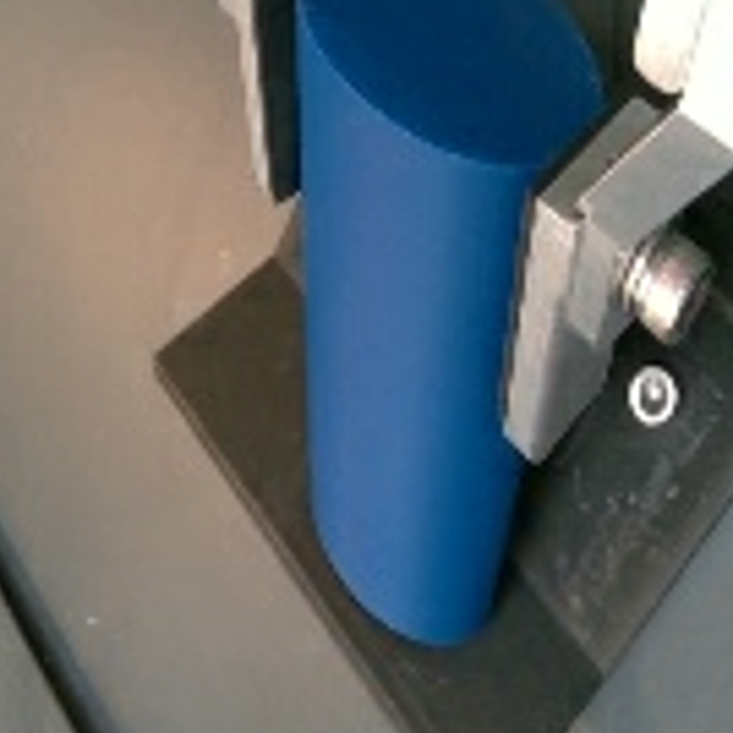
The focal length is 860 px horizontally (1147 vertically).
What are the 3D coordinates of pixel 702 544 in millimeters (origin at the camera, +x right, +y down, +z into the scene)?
(73, 29, 183)

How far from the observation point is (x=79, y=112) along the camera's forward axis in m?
0.29

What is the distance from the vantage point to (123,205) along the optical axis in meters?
0.28

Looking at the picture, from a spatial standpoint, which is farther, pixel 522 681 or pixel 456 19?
pixel 522 681

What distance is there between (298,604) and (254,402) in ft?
0.18

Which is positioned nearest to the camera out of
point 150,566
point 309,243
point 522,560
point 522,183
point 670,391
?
point 522,183

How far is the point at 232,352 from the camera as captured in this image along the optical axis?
8.73 inches

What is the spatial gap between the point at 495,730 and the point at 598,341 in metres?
0.09

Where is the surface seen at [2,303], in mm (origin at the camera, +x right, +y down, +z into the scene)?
(-132, -17, 313)

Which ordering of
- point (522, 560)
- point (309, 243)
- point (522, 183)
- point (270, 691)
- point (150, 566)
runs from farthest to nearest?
1. point (150, 566)
2. point (270, 691)
3. point (522, 560)
4. point (309, 243)
5. point (522, 183)

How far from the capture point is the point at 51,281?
29.8 cm

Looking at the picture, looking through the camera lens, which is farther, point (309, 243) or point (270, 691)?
point (270, 691)

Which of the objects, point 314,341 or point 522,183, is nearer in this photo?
point 522,183

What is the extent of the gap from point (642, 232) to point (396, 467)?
0.07 m

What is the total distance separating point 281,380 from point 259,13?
0.09m

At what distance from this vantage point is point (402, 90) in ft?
0.41

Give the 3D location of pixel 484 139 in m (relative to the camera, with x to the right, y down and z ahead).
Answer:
(0.017, -0.024, 0.123)

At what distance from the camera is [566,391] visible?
13.6cm

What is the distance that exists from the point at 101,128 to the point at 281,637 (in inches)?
5.36

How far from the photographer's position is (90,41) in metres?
0.28

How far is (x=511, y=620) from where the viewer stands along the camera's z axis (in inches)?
7.65

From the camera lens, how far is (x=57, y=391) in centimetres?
29.9

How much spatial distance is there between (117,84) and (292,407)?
0.11 meters
